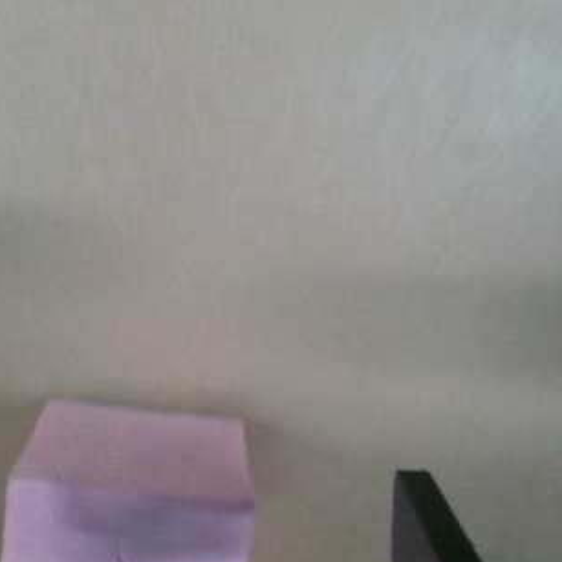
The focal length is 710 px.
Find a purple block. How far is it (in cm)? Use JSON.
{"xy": [130, 533], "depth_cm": 17.4}
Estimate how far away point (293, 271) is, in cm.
23.2
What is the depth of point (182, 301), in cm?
23.1
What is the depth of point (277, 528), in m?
0.242
